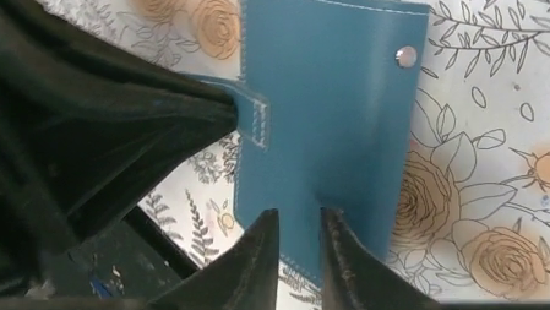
Query: My fingers vs the card holder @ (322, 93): how far apart, left to right?
Result: About 0.008 m right, I think.
Query: How far does the camera sit from the card holder?
Result: Roughly 0.162 m.
